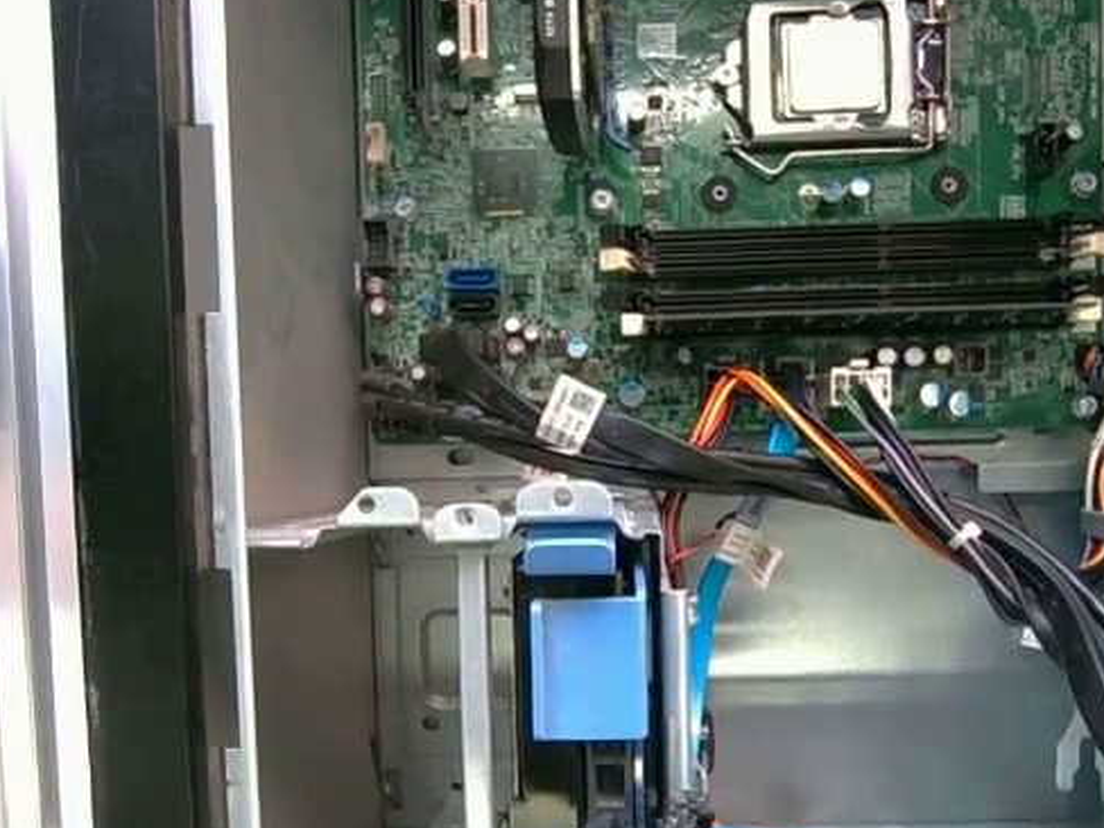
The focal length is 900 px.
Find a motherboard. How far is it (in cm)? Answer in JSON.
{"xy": [661, 170], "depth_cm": 29.6}
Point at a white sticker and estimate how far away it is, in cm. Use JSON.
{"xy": [575, 403], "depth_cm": 22.9}
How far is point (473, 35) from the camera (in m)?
0.285
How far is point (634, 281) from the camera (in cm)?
29.4
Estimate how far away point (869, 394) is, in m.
0.266
